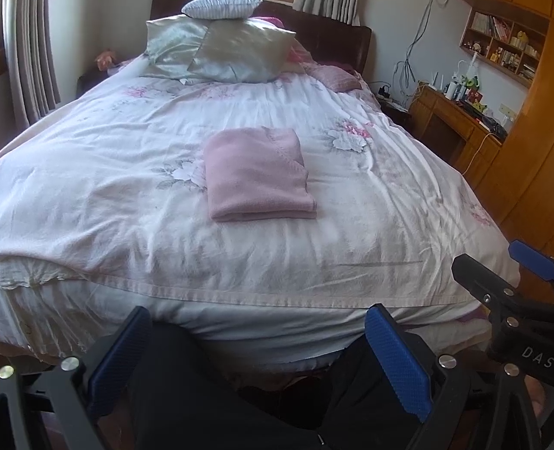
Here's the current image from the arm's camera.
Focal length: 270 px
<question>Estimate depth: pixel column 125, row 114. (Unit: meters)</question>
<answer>I'd say 0.653 m.</answer>
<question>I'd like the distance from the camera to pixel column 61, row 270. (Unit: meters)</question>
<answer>Its depth is about 0.336 m.</answer>
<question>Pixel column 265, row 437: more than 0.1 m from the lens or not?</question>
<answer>Yes.</answer>
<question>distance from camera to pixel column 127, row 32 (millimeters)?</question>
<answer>Looks like 1470 mm.</answer>
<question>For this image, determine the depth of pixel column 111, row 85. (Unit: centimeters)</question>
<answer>It's about 84.9 cm away.</answer>
